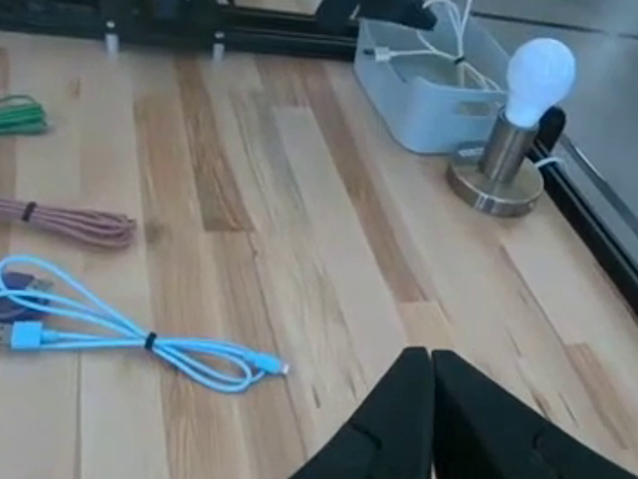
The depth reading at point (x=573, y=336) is 46.4 cm.
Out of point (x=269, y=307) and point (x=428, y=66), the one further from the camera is point (x=428, y=66).
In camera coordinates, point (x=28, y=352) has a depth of 36.4 cm.
